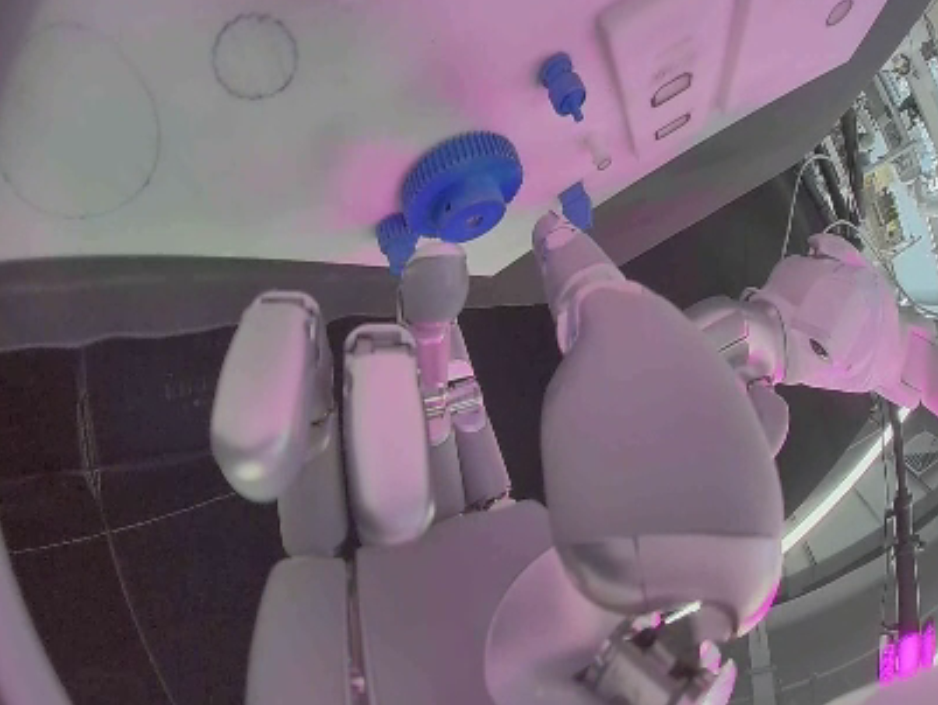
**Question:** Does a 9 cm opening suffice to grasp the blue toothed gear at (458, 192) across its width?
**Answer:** Yep.

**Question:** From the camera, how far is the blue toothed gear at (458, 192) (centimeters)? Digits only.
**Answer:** 13

